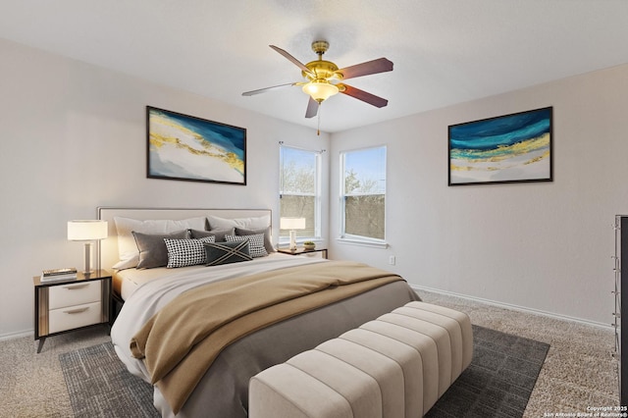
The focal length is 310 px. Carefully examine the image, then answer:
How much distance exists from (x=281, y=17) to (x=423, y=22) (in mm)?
1082

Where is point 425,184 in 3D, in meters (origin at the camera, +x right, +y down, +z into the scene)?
(1.63, -0.35, 4.46)

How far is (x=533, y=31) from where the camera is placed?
243cm

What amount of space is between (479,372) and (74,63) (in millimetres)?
4513

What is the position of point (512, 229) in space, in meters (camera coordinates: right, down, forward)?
(2.38, 0.24, 3.66)

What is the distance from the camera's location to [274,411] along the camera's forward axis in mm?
1204

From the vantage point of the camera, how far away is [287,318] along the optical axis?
1.75 metres

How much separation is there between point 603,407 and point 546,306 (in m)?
1.81

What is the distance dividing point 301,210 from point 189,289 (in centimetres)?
333

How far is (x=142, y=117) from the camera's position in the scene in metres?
3.45

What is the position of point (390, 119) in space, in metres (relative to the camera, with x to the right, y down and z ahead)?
(1.19, -1.40, 4.78)

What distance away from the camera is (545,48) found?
2684 mm

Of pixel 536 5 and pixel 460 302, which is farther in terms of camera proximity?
pixel 460 302

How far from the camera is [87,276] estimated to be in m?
2.75

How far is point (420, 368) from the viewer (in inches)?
62.1

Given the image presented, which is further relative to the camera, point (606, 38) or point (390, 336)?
point (606, 38)

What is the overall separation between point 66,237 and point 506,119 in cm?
499

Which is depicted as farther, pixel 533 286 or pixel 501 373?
pixel 533 286

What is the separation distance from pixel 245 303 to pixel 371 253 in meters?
3.56

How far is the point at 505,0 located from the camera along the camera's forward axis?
2.10m

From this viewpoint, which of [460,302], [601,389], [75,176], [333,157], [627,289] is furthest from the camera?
[333,157]

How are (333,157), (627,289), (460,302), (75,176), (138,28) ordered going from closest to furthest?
(627,289) → (138,28) → (75,176) → (460,302) → (333,157)

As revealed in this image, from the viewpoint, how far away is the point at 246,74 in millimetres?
3232
